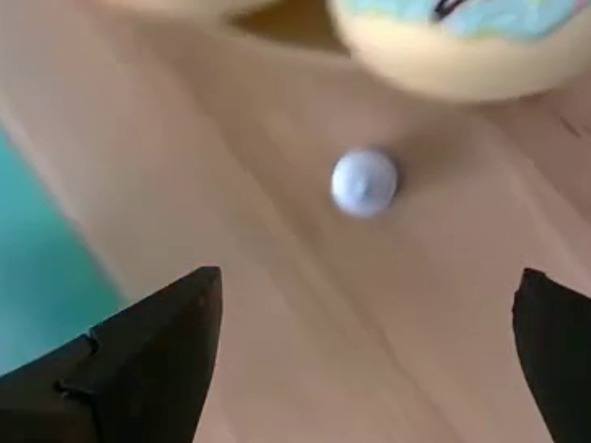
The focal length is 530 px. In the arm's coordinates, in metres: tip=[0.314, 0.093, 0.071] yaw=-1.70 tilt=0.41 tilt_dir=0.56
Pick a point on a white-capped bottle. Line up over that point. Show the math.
White-capped bottle: pixel (364, 182)
Spot straight below the gripper: (415, 255)
Gap right in the image ≈ -0.008 m
Gap up in the image ≈ 0.023 m
Image right, in the arm's axes = (cos(yaw), sin(yaw)) = (cos(-1.70), sin(-1.70)) = (-0.129, -0.992)
Image up, in the arm's axes = (-sin(yaw), cos(yaw)) = (0.992, -0.129)
Move = gap right × image right + gap up × image up = -0.008 × (-0.129, -0.992) + 0.023 × (0.992, -0.129) = (0.024, 0.005) m
New position = tip + move = (0.314, 0.093) + (0.024, 0.005) = (0.338, 0.098) m
Length of the move = √(0.024² + 0.005²) = 0.025 m
Lined up before moving (within 0.02 m)? 0.025 ≥ 0.02, so no
